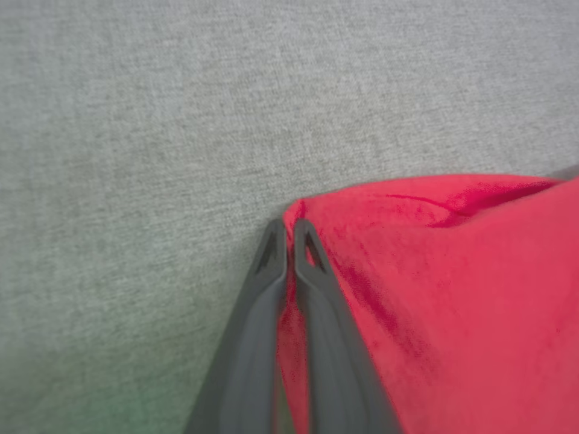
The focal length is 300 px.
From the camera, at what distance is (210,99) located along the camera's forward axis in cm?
10.1

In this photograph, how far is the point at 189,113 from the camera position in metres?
0.10

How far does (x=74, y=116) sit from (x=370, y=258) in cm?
10.7

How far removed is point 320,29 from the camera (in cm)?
11.4

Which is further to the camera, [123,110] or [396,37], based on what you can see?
[396,37]

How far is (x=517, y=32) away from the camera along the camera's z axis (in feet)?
0.44

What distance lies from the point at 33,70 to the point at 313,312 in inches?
4.65

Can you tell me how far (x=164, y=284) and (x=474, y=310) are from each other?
0.10m

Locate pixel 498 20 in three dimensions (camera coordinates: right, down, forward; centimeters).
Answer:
(10.1, -9.6, 13.2)

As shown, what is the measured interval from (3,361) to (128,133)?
2.95 inches

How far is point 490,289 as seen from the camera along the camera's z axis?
0.10 metres

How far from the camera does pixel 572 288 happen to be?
110 millimetres

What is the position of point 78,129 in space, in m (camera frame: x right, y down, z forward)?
(-0.067, -0.028, 0.093)

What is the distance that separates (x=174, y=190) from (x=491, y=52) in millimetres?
150

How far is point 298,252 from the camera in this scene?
0.276ft

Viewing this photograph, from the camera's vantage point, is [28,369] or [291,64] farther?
[291,64]

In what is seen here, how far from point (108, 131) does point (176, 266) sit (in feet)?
0.16

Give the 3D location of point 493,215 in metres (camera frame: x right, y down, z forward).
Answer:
(0.078, -0.001, 0.109)

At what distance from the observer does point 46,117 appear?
9.2 cm

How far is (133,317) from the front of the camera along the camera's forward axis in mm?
88
